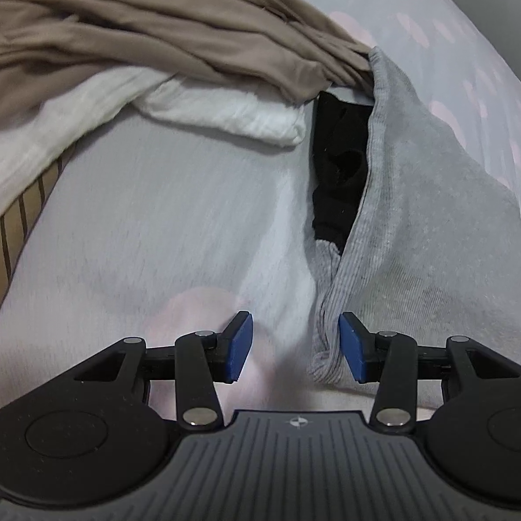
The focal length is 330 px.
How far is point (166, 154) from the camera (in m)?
0.158
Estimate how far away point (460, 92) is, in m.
0.407
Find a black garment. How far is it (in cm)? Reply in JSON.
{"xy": [340, 134], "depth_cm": 21.5}
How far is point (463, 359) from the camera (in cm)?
8.1
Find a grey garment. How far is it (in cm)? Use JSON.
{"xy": [441, 257], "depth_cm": 23.5}
